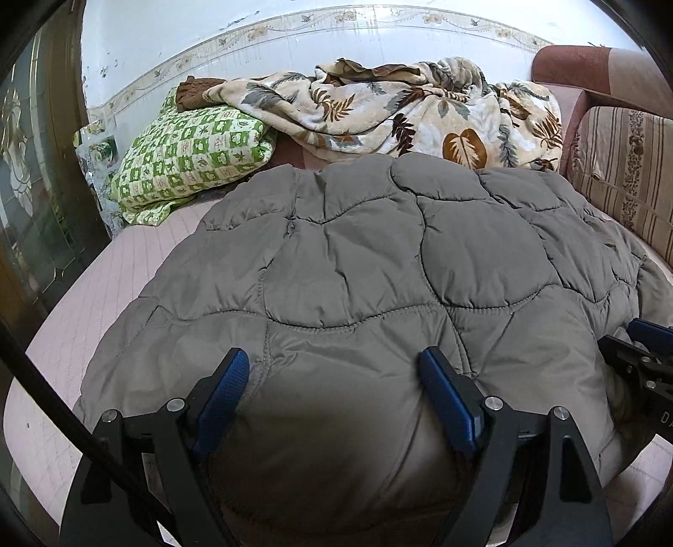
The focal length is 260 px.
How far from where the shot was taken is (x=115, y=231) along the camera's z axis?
72.5 cm

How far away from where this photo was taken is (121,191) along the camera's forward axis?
50.0 cm

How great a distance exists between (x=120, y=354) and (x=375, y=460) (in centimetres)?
15.5

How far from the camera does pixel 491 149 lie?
45.8 cm

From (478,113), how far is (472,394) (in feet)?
2.199

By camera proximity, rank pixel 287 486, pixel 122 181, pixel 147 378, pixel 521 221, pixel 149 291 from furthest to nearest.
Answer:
pixel 122 181 > pixel 149 291 > pixel 521 221 > pixel 147 378 > pixel 287 486

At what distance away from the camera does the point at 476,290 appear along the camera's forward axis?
0.103 m

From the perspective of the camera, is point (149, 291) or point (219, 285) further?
point (149, 291)

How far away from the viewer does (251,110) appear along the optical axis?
458 millimetres

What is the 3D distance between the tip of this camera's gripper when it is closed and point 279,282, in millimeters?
45

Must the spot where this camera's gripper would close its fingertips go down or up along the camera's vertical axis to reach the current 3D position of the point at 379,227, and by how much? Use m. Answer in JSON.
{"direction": "up", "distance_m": 0.066}

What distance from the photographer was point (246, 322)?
12.1 cm

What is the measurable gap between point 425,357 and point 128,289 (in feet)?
1.468

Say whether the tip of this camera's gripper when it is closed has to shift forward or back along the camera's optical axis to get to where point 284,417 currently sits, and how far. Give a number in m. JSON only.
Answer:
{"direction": "back", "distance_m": 0.041}

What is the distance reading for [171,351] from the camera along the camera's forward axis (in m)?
0.114

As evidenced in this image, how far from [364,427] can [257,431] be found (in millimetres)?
42

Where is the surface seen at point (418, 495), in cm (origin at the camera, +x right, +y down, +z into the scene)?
(2.9, 7.6, 6.4)

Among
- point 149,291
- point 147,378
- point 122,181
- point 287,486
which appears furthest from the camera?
point 122,181

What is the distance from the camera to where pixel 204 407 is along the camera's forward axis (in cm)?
6.7

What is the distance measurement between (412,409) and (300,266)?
0.308ft

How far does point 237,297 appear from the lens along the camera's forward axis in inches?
5.27

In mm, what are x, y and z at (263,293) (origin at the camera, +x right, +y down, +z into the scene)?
(-38, 7, 133)

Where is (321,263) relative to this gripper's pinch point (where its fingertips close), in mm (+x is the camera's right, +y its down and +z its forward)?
(-7, -45, 13)

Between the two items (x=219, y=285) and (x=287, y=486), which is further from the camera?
(x=219, y=285)

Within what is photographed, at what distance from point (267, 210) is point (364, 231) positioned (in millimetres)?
93

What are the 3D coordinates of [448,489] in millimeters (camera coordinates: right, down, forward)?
(40, 74, 63)

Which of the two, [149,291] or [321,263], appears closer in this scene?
[321,263]
